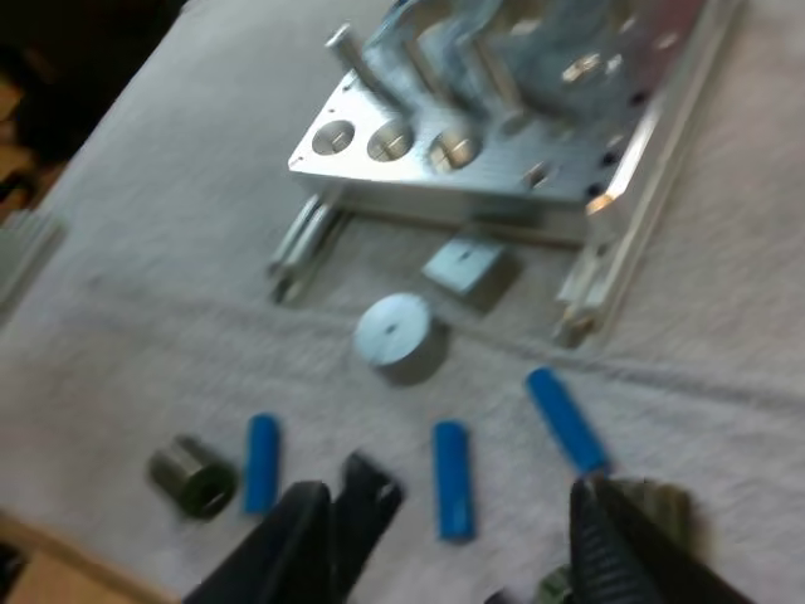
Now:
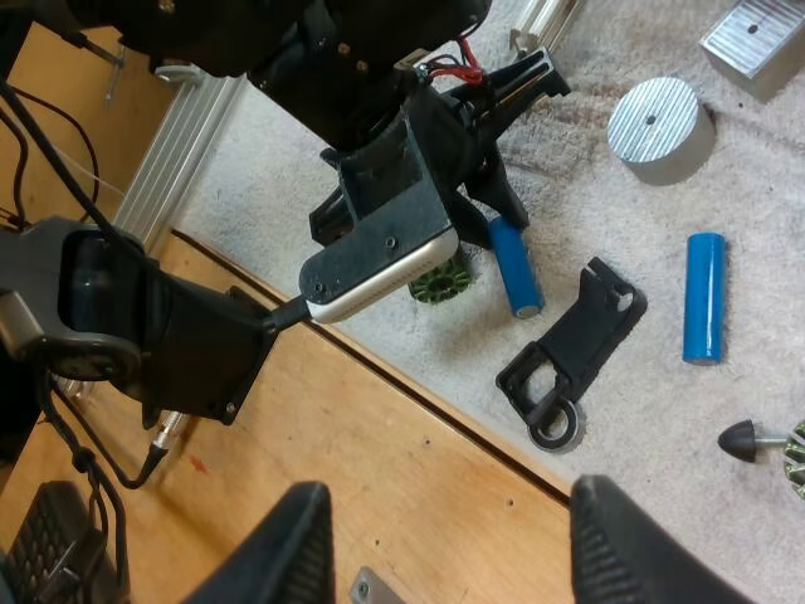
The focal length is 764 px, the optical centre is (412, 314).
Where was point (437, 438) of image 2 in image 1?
out of view
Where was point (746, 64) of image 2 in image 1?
[461, 283]
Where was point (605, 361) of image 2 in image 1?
[370, 554]
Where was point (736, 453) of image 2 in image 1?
out of view
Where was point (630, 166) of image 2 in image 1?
[378, 371]
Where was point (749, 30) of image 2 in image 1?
[461, 257]
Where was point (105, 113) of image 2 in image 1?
out of view
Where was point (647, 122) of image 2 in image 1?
[387, 332]
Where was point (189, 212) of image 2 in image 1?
out of view
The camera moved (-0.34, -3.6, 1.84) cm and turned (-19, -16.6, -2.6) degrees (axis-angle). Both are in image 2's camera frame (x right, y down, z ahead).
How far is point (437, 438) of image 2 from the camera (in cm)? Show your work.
In image 1: out of view, so can't triangulate
Depth by eye ≈ 47.0 cm
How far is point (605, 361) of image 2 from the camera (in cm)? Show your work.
In image 1: (370, 554)
Lens distortion: small
Corrected for the turn = (370, 554) rotated by (19, 16.6, 2.6) degrees = (588, 297)
Disparity in y = 297 - 361 = -64 px
Pixels from centre = 297 - 314 = -17 px
Depth = (focal length · move down - pixels from centre · move ahead) / disparity = (764 · (-3.6) - (-17) · 1.84) / (-64) = (-2750.4 - (-31.28)) / (-64) = -2719.12 / (-64) = 42.5 cm
